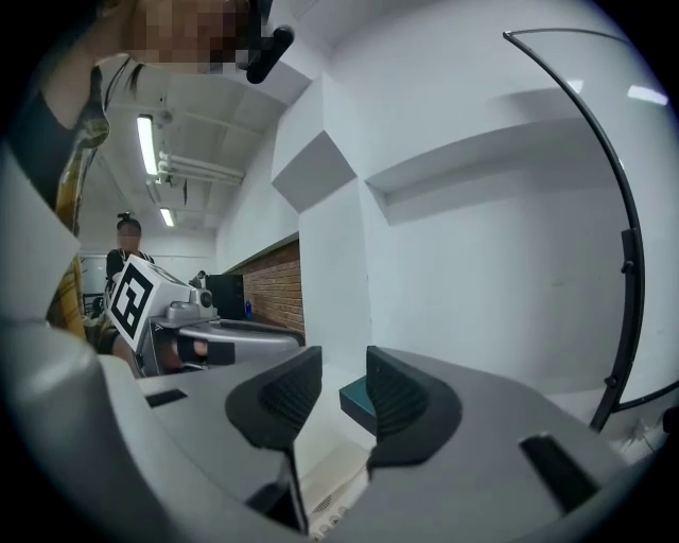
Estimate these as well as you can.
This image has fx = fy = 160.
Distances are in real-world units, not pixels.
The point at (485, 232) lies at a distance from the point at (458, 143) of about 0.282 m.
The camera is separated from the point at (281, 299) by 1.348 m.
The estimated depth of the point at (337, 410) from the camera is 0.338 m.
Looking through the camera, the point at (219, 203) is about 2.896 m away.
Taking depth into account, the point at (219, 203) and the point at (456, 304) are 4.222 m apart.
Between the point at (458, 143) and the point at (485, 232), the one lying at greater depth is the point at (485, 232).
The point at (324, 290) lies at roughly 0.631 m from the camera.
